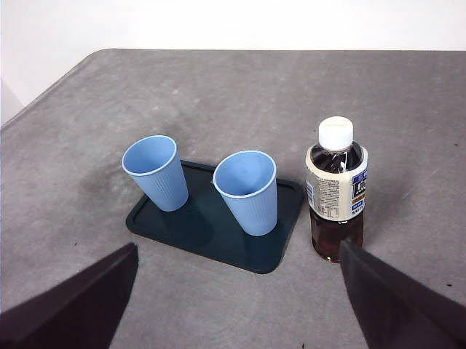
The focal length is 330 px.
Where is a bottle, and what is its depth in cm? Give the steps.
Position in the image: (337, 160)
Opposite edges: (307, 189), (365, 189)
Size in the image = 365 - 307 = 58 px
Actual size ≈ 5.7 cm
Distance from the camera = focal length × actual size / size in the image = 330 × 5.7 / 58 = 32.4 cm
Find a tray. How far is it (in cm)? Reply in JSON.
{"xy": [202, 228], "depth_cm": 49.8}
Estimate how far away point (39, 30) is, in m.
1.009
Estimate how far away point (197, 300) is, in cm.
43.0
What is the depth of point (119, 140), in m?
0.691
